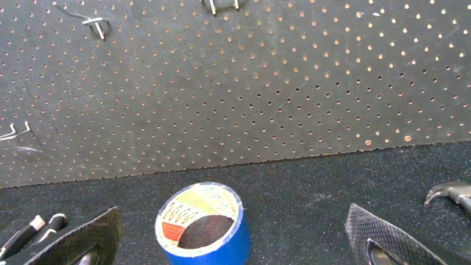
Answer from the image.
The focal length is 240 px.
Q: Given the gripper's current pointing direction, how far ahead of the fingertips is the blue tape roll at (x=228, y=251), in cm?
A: Approximately 6.4 cm.
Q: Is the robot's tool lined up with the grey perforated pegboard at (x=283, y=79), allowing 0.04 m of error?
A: No.
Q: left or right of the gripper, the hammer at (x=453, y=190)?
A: Right.
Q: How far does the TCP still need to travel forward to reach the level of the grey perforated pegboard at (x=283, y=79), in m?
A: Approximately 0.237 m.
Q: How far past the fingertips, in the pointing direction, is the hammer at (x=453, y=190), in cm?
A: Approximately 12.0 cm.
